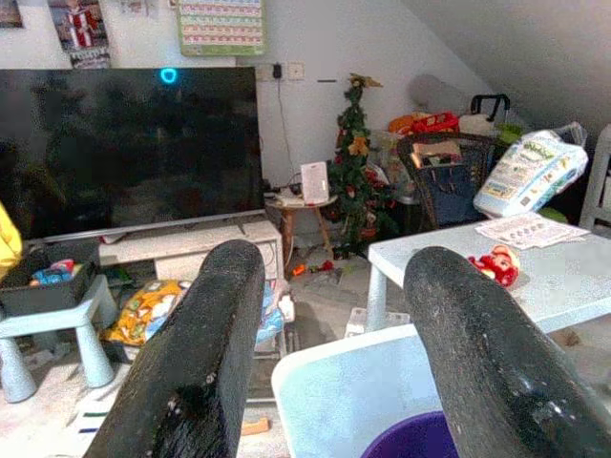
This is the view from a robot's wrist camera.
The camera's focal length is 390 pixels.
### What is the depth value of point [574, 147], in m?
1.41 m

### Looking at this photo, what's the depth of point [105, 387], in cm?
123 cm

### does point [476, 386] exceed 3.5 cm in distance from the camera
yep

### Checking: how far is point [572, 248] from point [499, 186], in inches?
18 in

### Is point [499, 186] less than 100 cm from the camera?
nope

